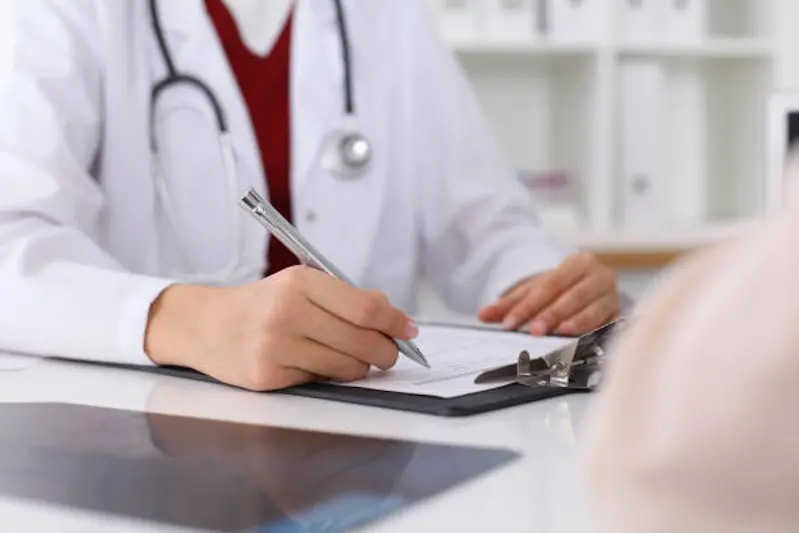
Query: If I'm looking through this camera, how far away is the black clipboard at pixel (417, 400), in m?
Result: 0.793m
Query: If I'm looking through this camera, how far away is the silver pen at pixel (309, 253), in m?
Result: 0.877m
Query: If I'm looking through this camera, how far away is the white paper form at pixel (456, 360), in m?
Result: 0.907m
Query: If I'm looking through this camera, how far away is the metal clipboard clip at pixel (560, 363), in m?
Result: 0.870m
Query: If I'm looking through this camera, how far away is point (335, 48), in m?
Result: 1.302m
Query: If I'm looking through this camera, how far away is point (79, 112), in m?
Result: 1.147m
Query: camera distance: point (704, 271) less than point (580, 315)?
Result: yes
